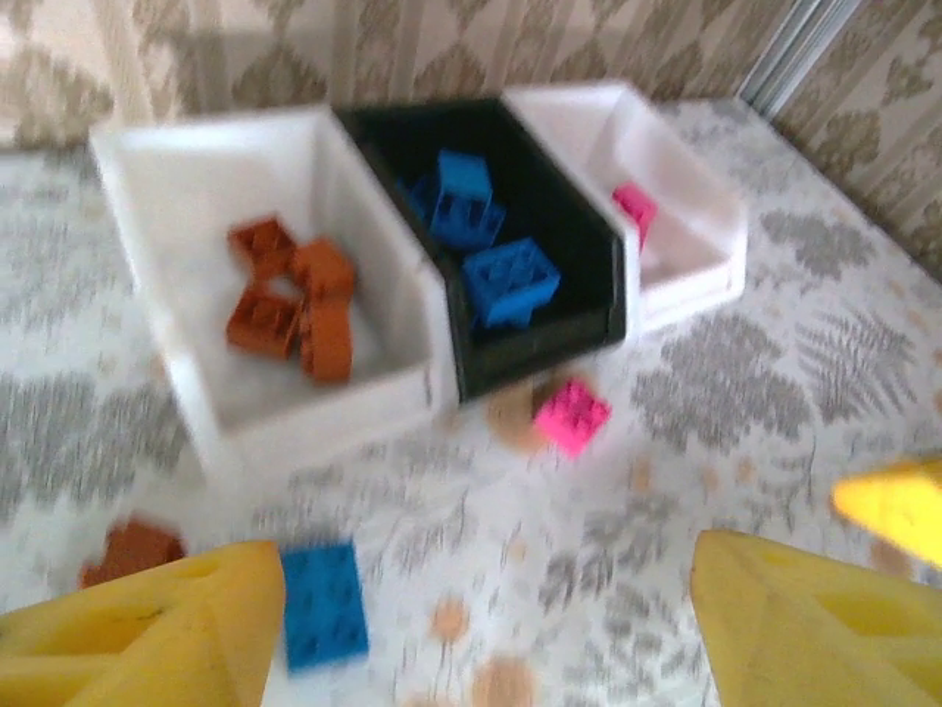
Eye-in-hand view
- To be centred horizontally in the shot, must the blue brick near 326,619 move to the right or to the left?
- Right.
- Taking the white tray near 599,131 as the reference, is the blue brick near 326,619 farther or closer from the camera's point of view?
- Closer.
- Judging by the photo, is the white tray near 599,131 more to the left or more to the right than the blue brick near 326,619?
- Right.
